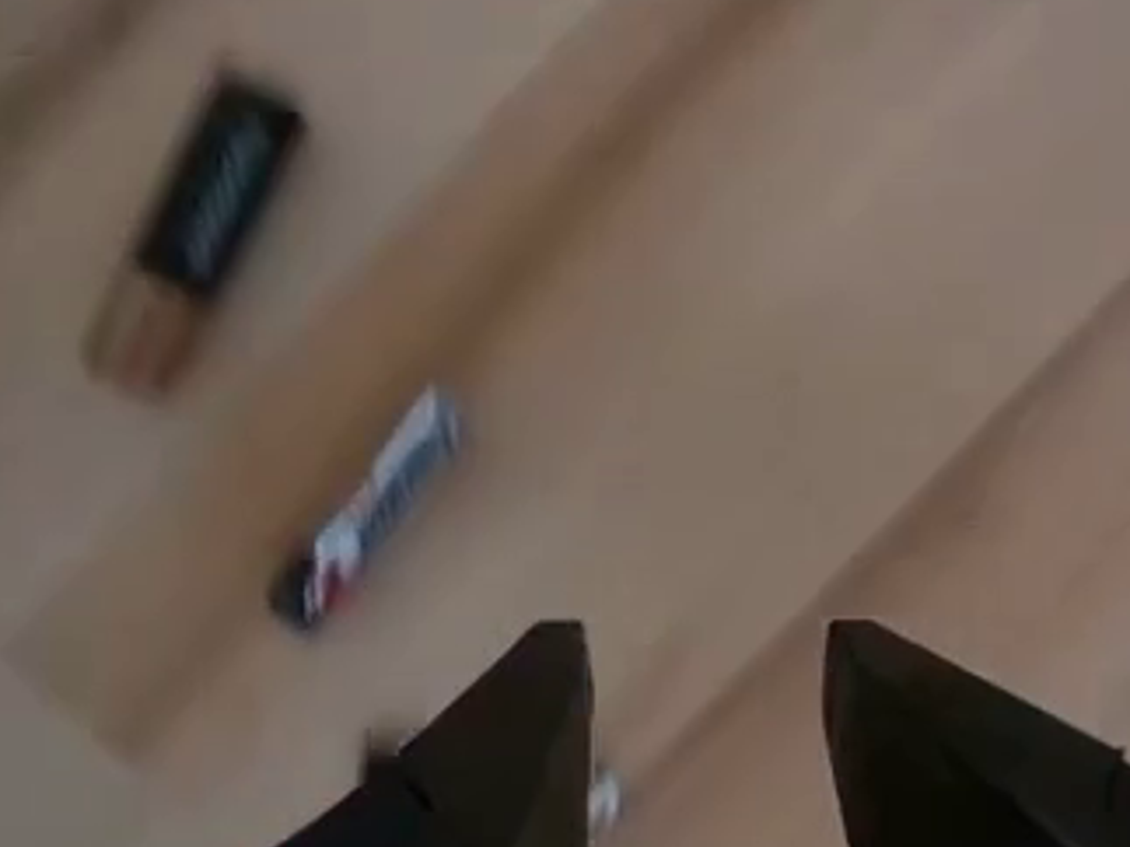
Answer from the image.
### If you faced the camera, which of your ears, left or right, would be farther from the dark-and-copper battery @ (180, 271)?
Left

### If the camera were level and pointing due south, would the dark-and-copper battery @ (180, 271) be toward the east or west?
East

